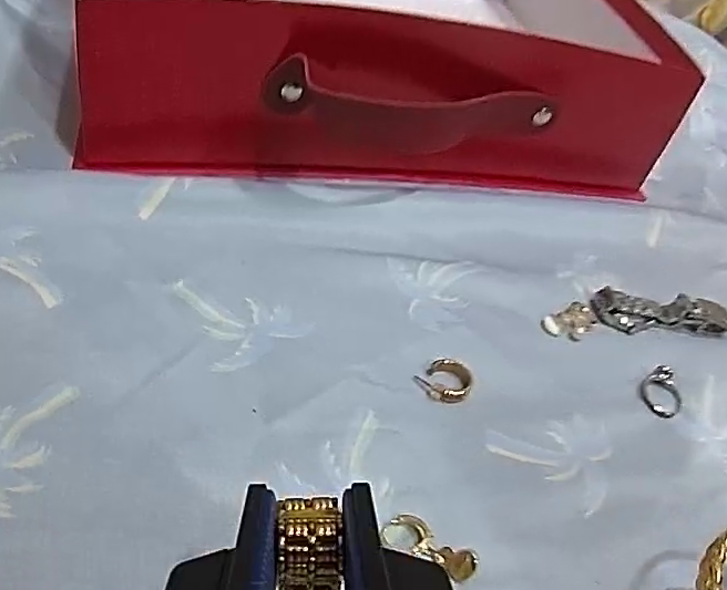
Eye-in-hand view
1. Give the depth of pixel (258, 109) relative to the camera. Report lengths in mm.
301 mm
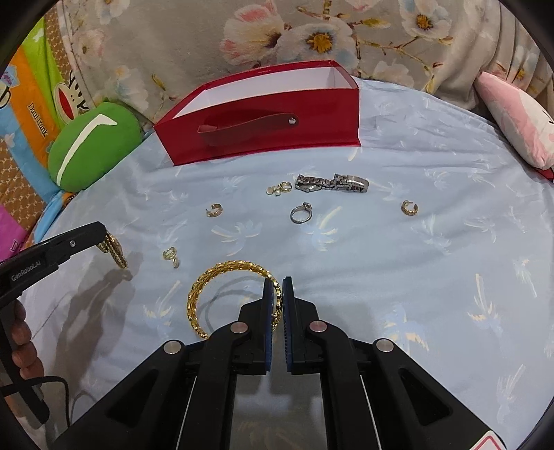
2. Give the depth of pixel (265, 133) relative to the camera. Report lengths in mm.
284 mm
